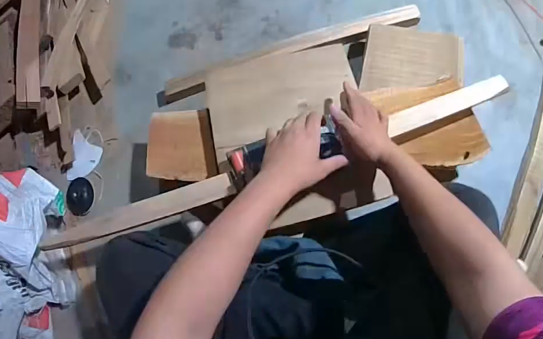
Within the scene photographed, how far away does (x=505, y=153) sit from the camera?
2.344ft

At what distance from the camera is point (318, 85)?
67.6cm

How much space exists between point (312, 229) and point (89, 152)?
0.577 metres

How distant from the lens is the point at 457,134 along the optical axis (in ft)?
2.096

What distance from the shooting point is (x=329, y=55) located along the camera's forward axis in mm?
708

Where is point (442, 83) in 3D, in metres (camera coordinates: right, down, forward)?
(0.360, -0.178, 0.674)

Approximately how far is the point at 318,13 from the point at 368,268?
0.643 m

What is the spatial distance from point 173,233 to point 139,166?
0.563 feet

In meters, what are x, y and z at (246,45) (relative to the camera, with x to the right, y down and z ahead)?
(-0.069, -0.293, 0.824)

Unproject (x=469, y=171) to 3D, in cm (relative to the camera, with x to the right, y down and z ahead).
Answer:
(44.5, 1.7, 71.9)

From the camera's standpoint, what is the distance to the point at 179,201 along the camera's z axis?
0.622 m

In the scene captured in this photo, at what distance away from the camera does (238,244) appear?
41.2 cm

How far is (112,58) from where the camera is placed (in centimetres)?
85.7

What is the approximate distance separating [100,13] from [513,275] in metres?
1.118

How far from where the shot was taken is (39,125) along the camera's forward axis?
0.803m

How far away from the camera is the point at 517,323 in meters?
0.241
